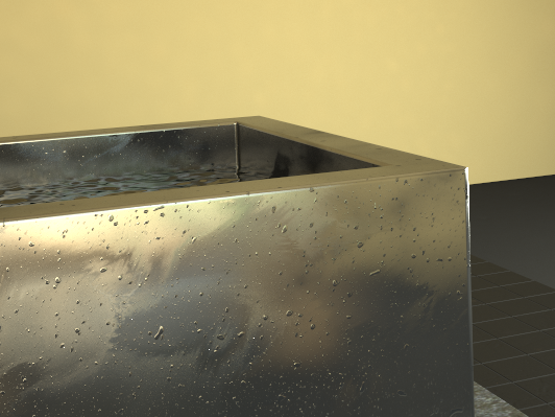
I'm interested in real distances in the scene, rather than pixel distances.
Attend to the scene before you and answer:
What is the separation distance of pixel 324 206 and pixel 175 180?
0.86 m

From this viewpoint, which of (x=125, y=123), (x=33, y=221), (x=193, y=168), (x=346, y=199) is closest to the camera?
(x=33, y=221)

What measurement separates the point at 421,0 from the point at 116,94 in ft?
5.91

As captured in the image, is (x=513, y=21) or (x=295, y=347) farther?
(x=513, y=21)

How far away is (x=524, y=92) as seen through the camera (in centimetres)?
545

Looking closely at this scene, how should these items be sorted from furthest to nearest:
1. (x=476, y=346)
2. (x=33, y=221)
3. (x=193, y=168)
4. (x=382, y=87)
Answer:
(x=382, y=87) > (x=476, y=346) > (x=193, y=168) > (x=33, y=221)

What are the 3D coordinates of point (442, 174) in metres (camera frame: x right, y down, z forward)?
(0.27, -0.06, 1.50)

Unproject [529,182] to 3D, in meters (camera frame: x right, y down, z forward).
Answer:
(1.47, -0.15, 5.41)

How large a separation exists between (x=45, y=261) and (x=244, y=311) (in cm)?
31

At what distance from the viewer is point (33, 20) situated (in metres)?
4.44

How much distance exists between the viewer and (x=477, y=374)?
2630 mm

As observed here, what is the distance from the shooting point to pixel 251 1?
189 inches

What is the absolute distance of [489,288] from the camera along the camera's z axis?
3406 mm

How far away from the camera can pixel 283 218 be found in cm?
141

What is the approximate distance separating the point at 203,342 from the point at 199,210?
0.20 metres

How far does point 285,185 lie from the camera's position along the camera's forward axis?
143cm

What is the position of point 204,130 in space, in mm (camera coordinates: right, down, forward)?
(-185, -200, 2357)

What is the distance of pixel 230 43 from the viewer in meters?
4.80

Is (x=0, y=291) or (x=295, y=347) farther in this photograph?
(x=295, y=347)

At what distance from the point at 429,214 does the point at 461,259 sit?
10cm

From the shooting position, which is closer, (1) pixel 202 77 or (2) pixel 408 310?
(2) pixel 408 310

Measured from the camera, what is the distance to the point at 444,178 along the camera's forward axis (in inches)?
59.0

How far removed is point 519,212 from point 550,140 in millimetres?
1124
